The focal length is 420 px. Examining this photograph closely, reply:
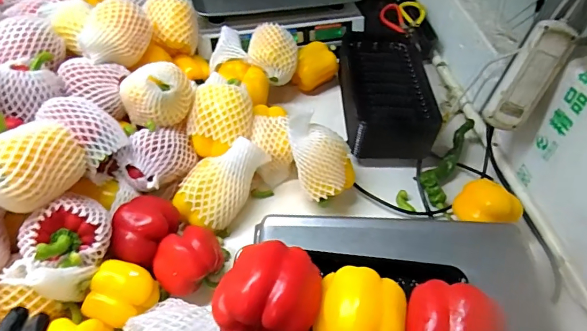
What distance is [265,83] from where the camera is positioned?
730 millimetres

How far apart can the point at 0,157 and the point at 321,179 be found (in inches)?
14.96

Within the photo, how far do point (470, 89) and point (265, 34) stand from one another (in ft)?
1.307

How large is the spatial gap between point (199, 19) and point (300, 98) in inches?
9.40

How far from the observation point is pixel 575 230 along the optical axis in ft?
2.003

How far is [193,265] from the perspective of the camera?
0.525 meters

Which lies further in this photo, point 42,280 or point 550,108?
point 550,108

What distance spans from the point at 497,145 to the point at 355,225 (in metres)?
0.386

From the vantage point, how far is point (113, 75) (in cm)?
61.5

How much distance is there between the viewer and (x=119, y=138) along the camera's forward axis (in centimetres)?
56.0

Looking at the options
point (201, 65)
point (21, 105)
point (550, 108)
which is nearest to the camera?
point (21, 105)

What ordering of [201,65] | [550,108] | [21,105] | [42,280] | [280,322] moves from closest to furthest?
[280,322], [42,280], [21,105], [550,108], [201,65]

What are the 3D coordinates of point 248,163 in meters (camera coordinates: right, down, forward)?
(-0.065, -0.003, 0.601)

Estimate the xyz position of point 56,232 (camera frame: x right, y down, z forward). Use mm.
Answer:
(-270, 76, 479)

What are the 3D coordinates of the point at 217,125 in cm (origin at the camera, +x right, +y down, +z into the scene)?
(-11.0, -5.9, 61.2)

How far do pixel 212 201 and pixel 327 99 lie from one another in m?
0.331

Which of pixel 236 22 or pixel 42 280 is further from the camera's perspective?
pixel 236 22

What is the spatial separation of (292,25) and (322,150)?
330 millimetres

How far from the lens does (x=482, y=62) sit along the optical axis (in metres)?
0.770

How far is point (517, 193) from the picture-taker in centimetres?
69.6

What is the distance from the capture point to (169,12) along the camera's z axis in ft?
2.291

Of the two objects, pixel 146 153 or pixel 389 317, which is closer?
pixel 389 317

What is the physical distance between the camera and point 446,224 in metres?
0.514
